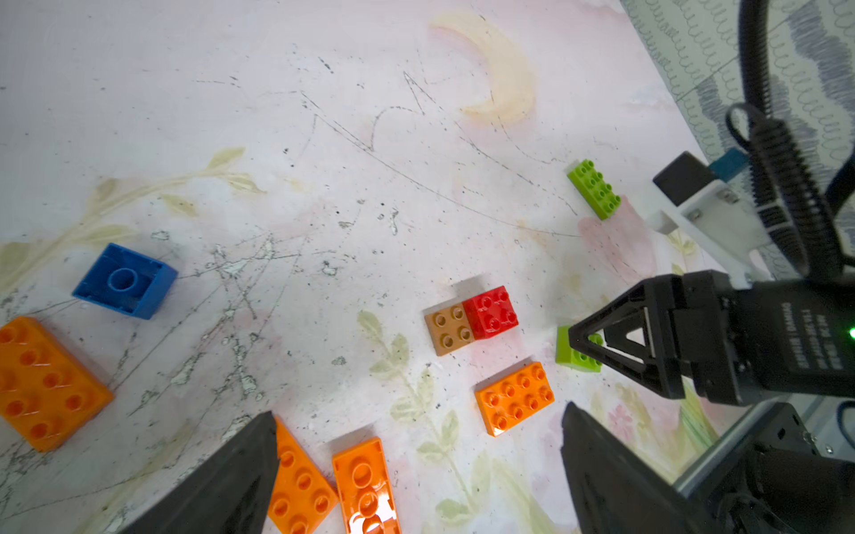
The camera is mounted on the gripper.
Right now, the red square at column 491, row 316 is 14.5 cm from the gripper tips.
The horizontal offset in the image from the tool tip to the orange brick at column 521, row 394 is 8.1 cm right.
The horizontal offset in the image from the tool tip to the blue square at column 126, row 282 is 17.6 cm left.
The axial distance from the jaws to the blue square at column 126, row 282 is 9.2 cm.
The camera sees the orange brick at column 521, row 394 at a depth of 24.3 cm.
